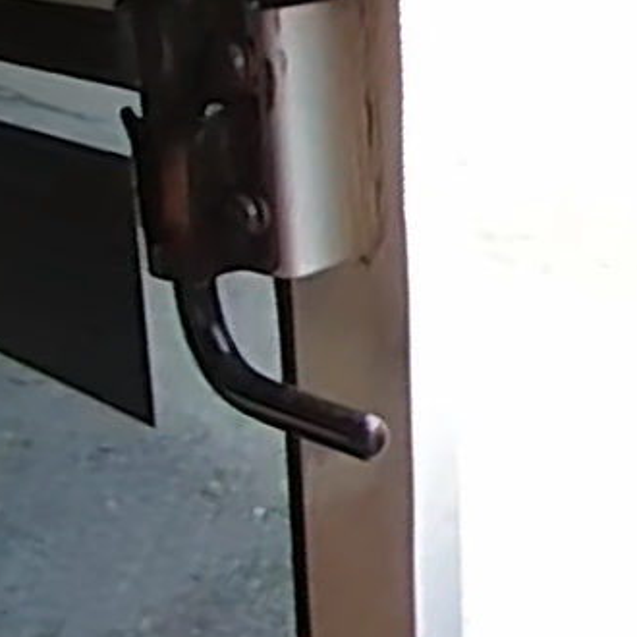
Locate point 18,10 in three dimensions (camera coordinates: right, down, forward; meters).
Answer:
(-0.135, -0.139, 0.608)

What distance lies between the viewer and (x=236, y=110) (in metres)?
0.281

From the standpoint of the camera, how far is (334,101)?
0.287 m

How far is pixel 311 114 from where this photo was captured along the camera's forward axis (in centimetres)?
28.6

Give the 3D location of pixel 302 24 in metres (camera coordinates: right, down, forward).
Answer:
(-0.004, -0.062, 0.279)

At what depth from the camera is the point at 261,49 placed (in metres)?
0.277

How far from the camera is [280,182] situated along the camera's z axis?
0.287m

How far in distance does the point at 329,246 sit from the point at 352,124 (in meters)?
0.029

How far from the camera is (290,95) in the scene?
282mm

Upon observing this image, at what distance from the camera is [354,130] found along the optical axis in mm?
291

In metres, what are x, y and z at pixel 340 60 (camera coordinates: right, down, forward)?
(0.005, -0.055, 0.284)

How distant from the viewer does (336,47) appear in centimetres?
28.3

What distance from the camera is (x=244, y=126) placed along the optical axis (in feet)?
0.927
